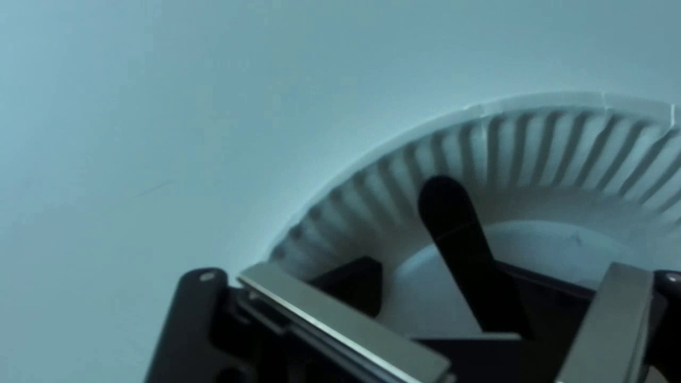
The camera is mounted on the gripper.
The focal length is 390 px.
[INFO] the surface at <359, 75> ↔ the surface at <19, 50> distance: 4.9 inches
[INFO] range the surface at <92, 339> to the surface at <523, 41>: 7.5 inches
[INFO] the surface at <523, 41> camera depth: 5.4 inches
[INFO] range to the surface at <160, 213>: 5.7 inches
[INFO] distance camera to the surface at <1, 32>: 5.7 inches
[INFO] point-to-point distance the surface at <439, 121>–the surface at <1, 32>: 6.4 inches
